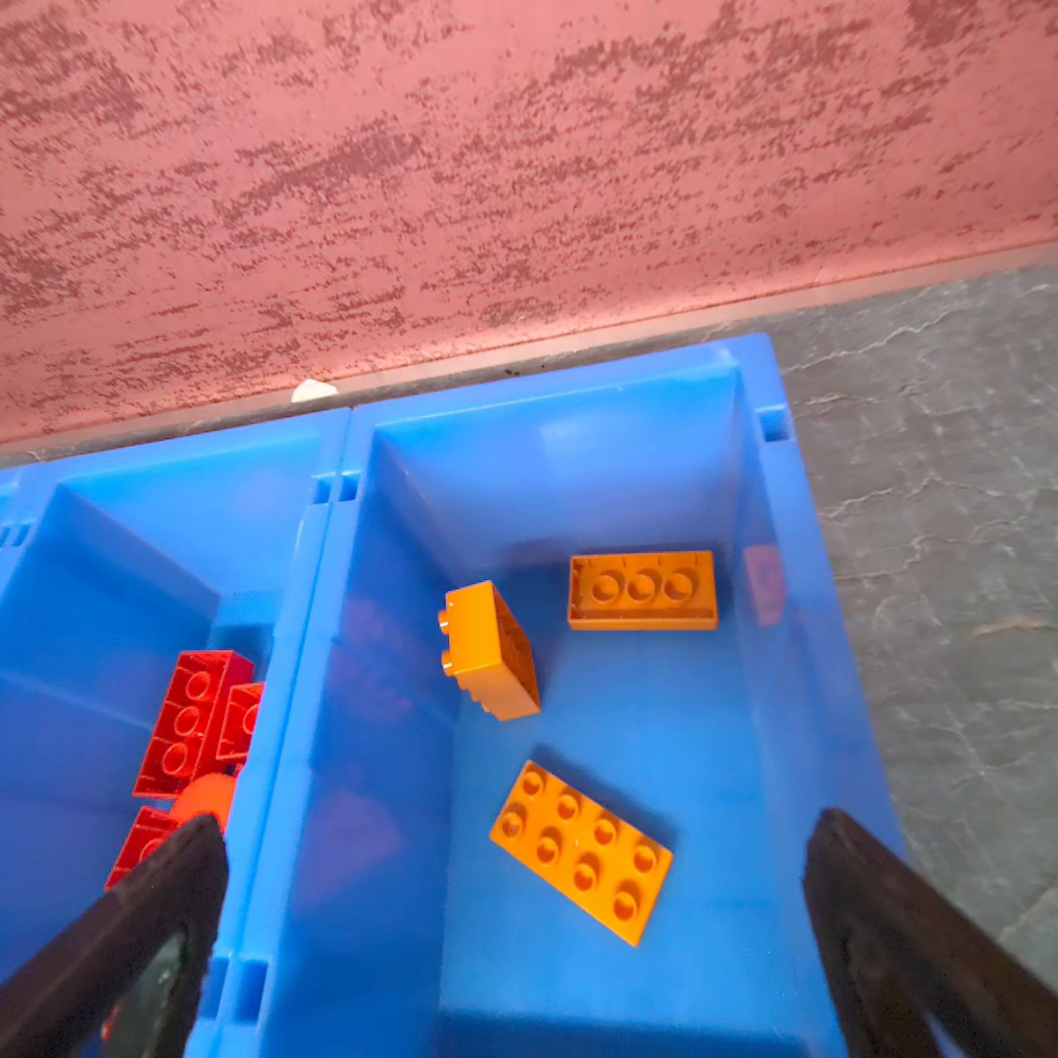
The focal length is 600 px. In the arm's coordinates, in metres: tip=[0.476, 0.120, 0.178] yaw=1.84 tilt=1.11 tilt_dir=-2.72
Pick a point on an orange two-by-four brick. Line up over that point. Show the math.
Orange two-by-four brick: at (566, 839)
Where the gripper would land: (620, 912)
Gap right in the image ≈ -0.018 m
Gap up in the image ≈ 0.023 m
Image right, in the arm's axes = (cos(yaw), sin(yaw)) = (cos(1.84), sin(1.84)) = (-0.266, 0.964)
Image up, in the arm's axes = (-sin(yaw), cos(yaw)) = (-0.964, -0.266)
Move = gap right × image right + gap up × image up = -0.018 × (-0.266, 0.964) + 0.023 × (-0.964, -0.266) = (-0.017, -0.023) m
Target = tip + move = (0.476, 0.120) + (-0.017, -0.023) = (0.459, 0.097) m
Distance to move = √((-0.017)² + (-0.023)²) = 0.029 m
Lined up before the move (within 0.02 m)? 0.029 ≥ 0.02, so no
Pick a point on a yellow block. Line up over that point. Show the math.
Yellow block: at (490, 659)
Where the gripper would land: (620, 912)
Gap right in the image ≈ -0.030 m
Gap up in the image ≈ 0.071 m
Image right, in the arm's axes = (cos(yaw), sin(yaw)) = (cos(1.84), sin(1.84)) = (-0.266, 0.964)
Image up, in the arm's axes = (-sin(yaw), cos(yaw)) = (-0.964, -0.266)
Move = gap right × image right + gap up × image up = -0.030 × (-0.266, 0.964) + 0.071 × (-0.964, -0.266) = (-0.060, -0.048) m
Target = tip + move = (0.476, 0.120) + (-0.060, -0.048) = (0.416, 0.072) m
Distance to move = √((-0.060)² + (-0.048)²) = 0.077 m
Lined up before the move (within 0.02 m)? 0.077 ≥ 0.02, so no
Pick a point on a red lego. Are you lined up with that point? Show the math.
Red lego: at (190, 733)
Where the gripper would land: (620, 912)
Gap right in the image ≈ -0.189 m
Gap up in the image ≈ 0.070 m
Image right, in the arm's axes = (cos(yaw), sin(yaw)) = (cos(1.84), sin(1.84)) = (-0.266, 0.964)
Image up, in the arm's axes = (-sin(yaw), cos(yaw)) = (-0.964, -0.266)
Move = gap right × image right + gap up × image up = -0.189 × (-0.266, 0.964) + 0.070 × (-0.964, -0.266) = (-0.017, -0.201) m
Target = tip + move = (0.476, 0.120) + (-0.017, -0.201) = (0.459, -0.081) m
Distance to move = √((-0.017)² + (-0.201)²) = 0.202 m
Lined up (within 0.02 m)? 0.202 ≥ 0.02, so no
